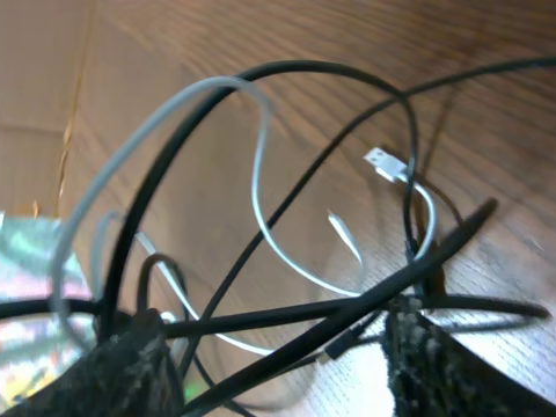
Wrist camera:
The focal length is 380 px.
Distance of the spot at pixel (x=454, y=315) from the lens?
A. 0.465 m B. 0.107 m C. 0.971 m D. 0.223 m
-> D
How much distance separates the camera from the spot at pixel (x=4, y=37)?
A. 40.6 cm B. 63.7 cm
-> B
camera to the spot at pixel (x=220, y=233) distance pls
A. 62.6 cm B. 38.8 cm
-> B
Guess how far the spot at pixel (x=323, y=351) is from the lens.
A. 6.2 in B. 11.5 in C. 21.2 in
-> B
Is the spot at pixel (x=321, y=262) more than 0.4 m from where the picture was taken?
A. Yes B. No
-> B
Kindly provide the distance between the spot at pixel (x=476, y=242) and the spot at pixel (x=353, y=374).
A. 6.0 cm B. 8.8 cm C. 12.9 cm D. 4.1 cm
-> C
